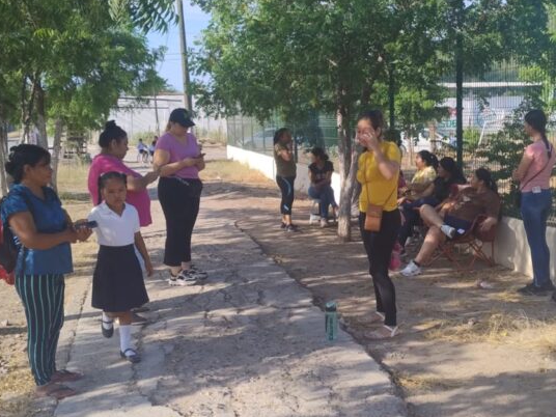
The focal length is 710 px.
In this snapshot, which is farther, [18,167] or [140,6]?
[140,6]

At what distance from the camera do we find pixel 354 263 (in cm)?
799

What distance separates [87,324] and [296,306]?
5.75 ft

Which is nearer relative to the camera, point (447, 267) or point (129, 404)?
point (129, 404)

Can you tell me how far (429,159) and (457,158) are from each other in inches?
17.2

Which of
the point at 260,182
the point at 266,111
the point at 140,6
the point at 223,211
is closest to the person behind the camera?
the point at 140,6

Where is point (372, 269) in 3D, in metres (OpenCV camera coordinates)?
(0.72, 0.46, 5.32)

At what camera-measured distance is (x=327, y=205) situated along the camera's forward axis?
1081cm

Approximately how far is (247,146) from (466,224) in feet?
58.3

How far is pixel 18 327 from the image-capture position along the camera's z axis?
240 inches

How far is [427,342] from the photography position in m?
5.20

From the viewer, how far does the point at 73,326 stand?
5.99 meters

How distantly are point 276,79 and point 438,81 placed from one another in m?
2.02

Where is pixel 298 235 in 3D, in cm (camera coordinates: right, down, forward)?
(29, 39, 1013)

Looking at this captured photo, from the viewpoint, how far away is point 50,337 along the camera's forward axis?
444 centimetres

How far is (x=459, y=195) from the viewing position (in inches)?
296

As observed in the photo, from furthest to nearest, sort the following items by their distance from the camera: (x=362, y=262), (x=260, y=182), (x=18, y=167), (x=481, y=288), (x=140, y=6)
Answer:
(x=260, y=182) → (x=362, y=262) → (x=481, y=288) → (x=140, y=6) → (x=18, y=167)

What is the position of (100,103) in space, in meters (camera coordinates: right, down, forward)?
(-3.31, -1.97, 13.52)

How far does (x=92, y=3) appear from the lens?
547 cm

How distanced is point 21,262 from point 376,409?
7.34 feet

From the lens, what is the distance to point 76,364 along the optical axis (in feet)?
16.5

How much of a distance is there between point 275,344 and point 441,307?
5.48 feet

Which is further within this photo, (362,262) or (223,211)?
(223,211)
